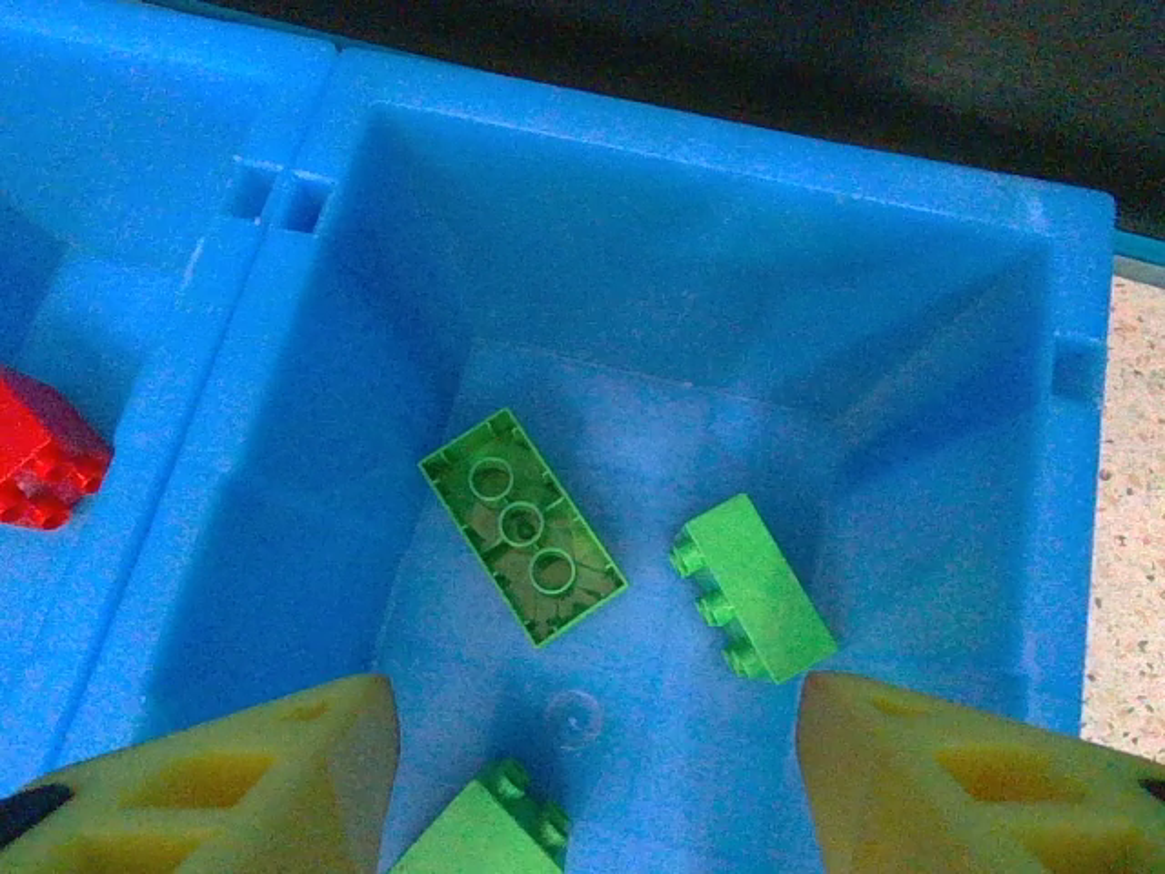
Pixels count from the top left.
Query: The gripper is over the green brick at pixel x=754, y=599 and must go to the red lego at pixel x=55, y=459. Which way across the image should it move, left or right?
Result: Left.
Query: If you cut the picture in two and binned the half with the red lego at pixel x=55, y=459, which half, right or left, did you bin?
Result: Left.
